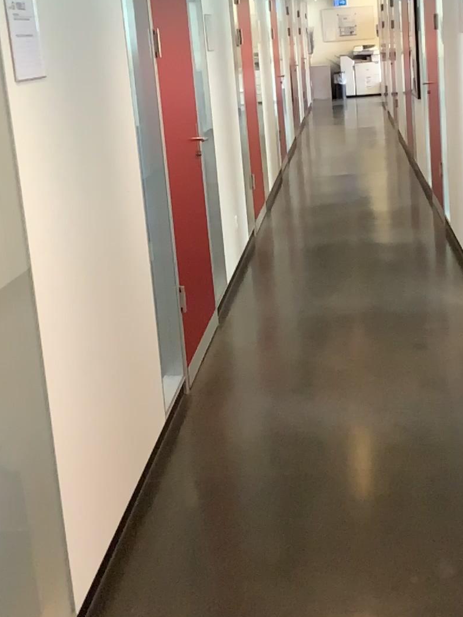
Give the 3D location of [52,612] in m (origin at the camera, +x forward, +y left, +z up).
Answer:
(2.52, 0.45, -0.77)

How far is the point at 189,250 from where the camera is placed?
4.70 m

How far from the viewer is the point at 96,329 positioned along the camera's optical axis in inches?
117

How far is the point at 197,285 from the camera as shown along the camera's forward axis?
191 inches

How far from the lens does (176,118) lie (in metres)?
4.37

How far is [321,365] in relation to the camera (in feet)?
14.9

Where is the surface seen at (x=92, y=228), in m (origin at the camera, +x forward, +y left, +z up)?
(2.96, 0.43, 0.25)

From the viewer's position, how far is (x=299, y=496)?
3.28 metres

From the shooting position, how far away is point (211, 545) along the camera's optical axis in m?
3.04

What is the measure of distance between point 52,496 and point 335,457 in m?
1.33

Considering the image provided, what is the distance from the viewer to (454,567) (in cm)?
277

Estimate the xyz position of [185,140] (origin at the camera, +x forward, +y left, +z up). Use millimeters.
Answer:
(4522, 229, 820)

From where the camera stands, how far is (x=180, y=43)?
4445 millimetres
